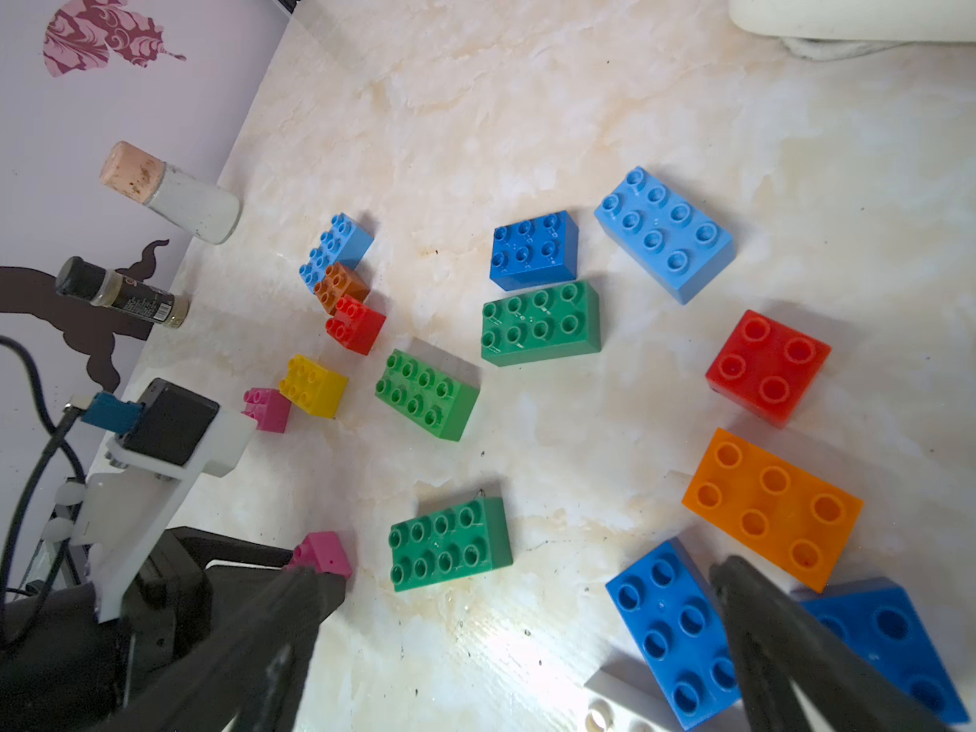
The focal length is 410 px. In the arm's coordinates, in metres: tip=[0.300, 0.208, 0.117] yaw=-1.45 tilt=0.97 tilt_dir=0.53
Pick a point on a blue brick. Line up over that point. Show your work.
Blue brick: pixel (668, 627)
Spot straight below the gripper: (632, 571)
Error right in the image ≈ 0.012 m
Error up in the image ≈ -0.018 m
Image right, in the arm's axes = (cos(yaw), sin(yaw)) = (cos(-1.45), sin(-1.45)) = (0.121, -0.993)
Image up, in the arm's axes = (-sin(yaw), cos(yaw)) = (0.993, 0.121)
Move = error right × image right + error up × image up = 0.012 × (0.121, -0.993) + (-0.018) × (0.993, 0.121) = (-0.016, -0.014) m
New position = tip + move = (0.300, 0.208) + (-0.016, -0.014) = (0.284, 0.194) m
Length of the move = √((-0.016)² + (-0.014)²) = 0.021 m
Lined up already (within 0.02 m)? 0.021 ≥ 0.02, so no
